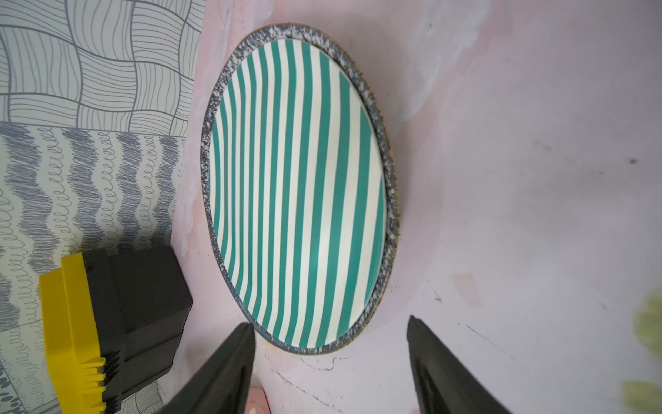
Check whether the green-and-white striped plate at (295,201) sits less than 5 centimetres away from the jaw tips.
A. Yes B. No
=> B
